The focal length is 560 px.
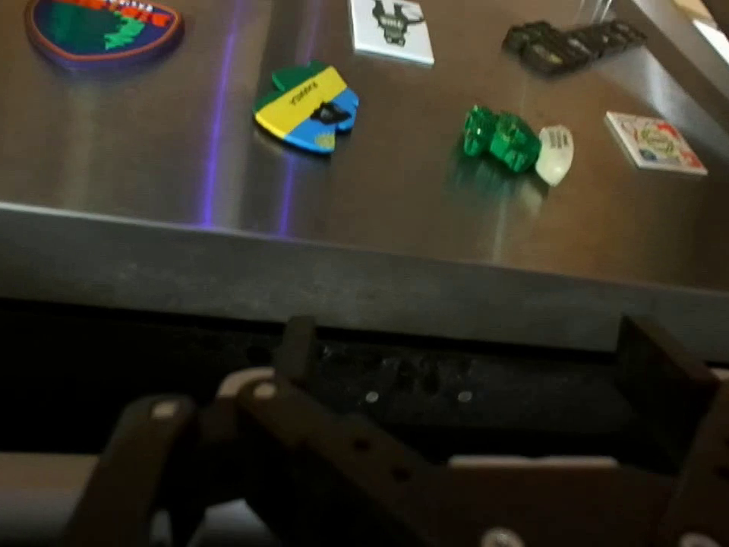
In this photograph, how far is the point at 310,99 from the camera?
267 millimetres

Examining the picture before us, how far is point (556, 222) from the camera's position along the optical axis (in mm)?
287

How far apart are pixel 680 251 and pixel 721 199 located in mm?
65

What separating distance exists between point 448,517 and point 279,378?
5.9 cm

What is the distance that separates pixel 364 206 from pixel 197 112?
0.088 meters

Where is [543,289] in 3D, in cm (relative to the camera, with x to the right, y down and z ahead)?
(8.8, 0.8, 27.6)

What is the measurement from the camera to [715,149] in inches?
14.43

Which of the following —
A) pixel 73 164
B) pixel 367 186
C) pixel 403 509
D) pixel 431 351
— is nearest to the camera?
pixel 403 509

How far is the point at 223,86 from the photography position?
0.872ft

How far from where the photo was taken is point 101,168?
22.8cm

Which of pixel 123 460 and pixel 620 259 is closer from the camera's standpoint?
pixel 123 460

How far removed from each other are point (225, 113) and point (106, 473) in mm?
201

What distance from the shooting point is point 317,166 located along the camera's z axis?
0.850 feet

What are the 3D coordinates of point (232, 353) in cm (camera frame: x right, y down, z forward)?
(-7.2, 4.4, 30.3)

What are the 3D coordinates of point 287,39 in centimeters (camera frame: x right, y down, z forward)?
(-4.1, -12.4, 29.5)

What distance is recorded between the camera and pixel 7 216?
21.5 cm

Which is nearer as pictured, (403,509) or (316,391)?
(403,509)

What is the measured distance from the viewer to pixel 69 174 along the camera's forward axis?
223 millimetres

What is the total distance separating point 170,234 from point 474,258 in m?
0.135

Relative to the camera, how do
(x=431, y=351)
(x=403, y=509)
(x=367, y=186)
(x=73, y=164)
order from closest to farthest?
(x=403, y=509) < (x=73, y=164) < (x=367, y=186) < (x=431, y=351)

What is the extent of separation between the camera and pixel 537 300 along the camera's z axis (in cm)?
28.1

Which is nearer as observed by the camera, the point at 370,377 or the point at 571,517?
the point at 571,517

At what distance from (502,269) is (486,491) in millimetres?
187
